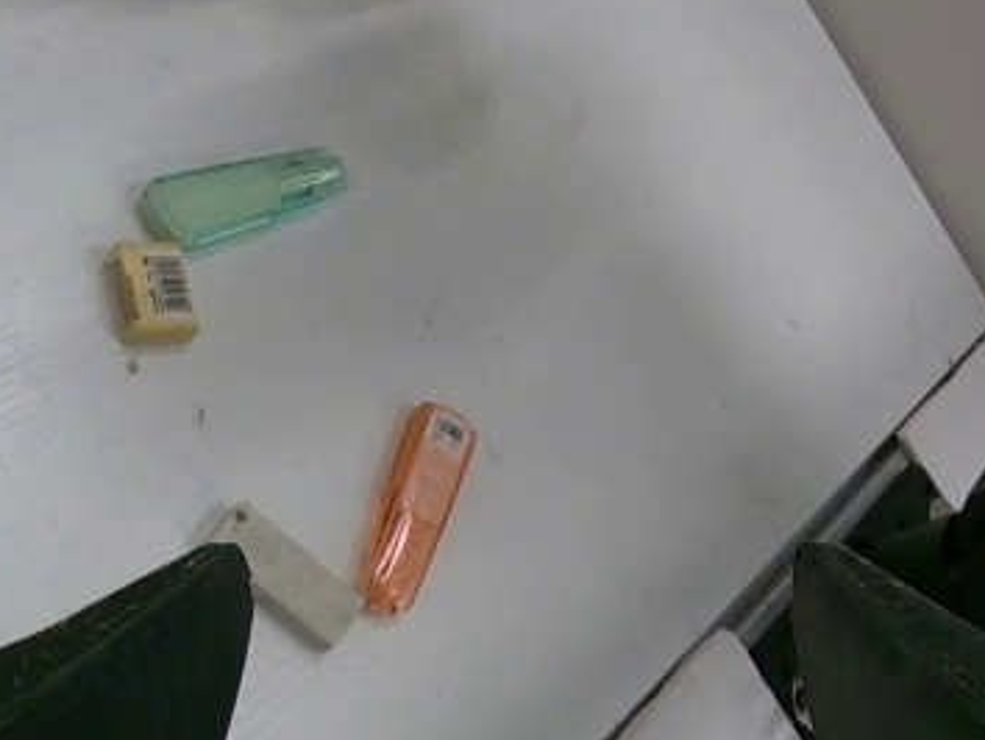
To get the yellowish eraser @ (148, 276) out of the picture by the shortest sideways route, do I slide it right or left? left
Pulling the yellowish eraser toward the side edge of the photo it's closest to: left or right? left
